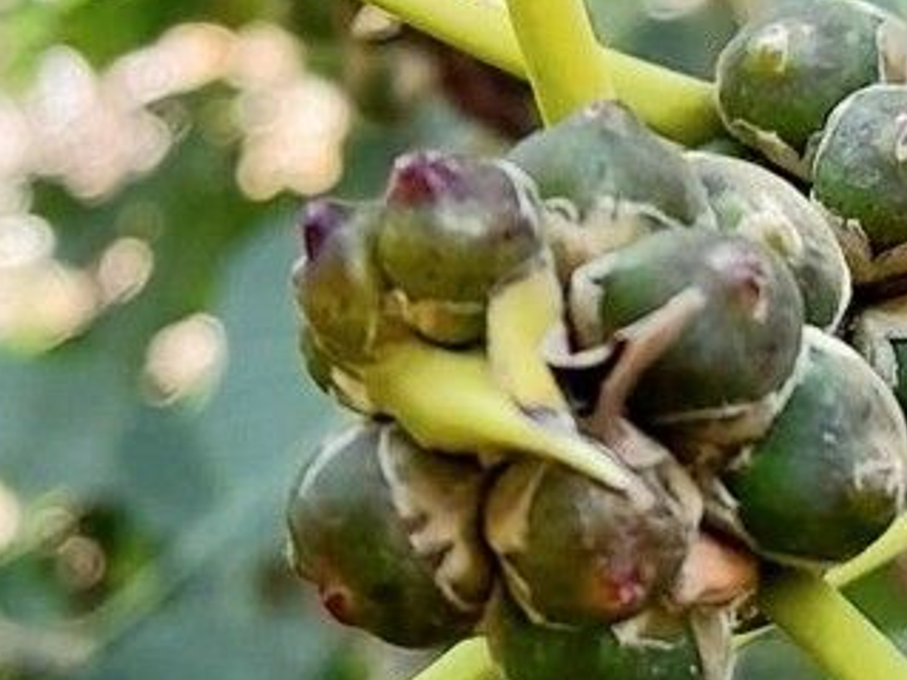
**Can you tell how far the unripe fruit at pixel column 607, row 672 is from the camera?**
About 19.1 cm

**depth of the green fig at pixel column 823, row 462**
About 19.0 cm

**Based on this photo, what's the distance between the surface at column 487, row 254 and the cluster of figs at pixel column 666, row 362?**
About 1.1 cm

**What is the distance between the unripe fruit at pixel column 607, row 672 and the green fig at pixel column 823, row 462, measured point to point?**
About 1.6 cm

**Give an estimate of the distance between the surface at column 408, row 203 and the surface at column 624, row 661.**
About 2.7 cm

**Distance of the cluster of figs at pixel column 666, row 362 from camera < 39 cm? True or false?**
True

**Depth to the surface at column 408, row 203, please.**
About 18.3 cm

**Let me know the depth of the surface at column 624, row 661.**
About 19.0 cm

